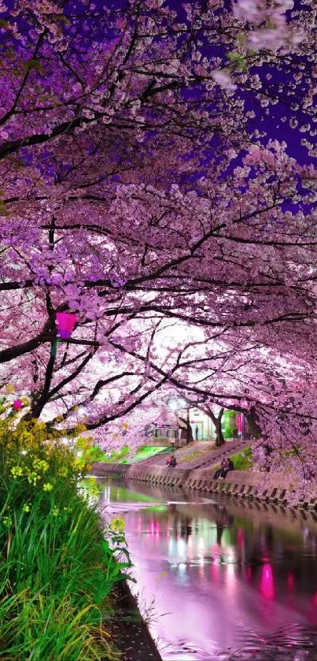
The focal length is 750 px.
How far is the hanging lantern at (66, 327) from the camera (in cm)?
981.2
